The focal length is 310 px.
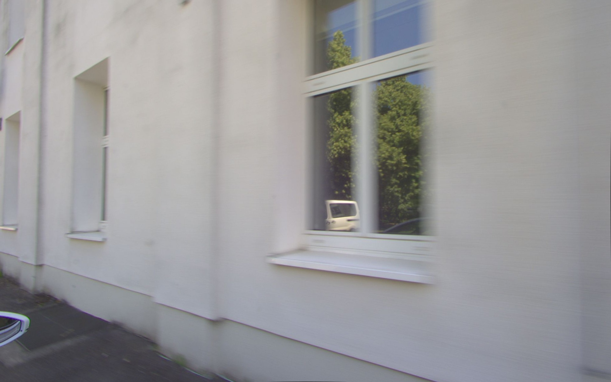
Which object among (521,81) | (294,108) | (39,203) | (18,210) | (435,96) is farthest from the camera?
(18,210)

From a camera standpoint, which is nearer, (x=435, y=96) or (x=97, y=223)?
(x=435, y=96)

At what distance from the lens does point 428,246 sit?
4599 millimetres

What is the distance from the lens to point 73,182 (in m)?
4.67

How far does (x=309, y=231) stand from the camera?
2.67 meters

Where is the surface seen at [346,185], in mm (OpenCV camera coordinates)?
(944, -256, 7299)

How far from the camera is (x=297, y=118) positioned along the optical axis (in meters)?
2.65

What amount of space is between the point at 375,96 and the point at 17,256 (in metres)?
7.53

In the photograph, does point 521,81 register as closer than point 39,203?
Yes

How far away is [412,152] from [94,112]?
578 cm

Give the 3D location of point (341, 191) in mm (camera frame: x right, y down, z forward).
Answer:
(818, -123, 7107)

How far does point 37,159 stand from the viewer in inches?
209

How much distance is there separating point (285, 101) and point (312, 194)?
771 millimetres

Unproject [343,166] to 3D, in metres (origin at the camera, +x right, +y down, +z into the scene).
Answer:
(0.88, -0.66, 7.20)

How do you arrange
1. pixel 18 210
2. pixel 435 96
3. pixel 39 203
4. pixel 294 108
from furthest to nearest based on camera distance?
pixel 18 210
pixel 39 203
pixel 294 108
pixel 435 96

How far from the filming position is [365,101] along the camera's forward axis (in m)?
2.42

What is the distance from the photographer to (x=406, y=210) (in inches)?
257

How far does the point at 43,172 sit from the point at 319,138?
5.11 meters

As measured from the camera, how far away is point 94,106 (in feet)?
16.1

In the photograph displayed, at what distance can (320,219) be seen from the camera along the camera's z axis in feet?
9.90

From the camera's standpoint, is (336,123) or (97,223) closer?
(97,223)

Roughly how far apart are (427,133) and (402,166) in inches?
35.7

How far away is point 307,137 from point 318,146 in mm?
287
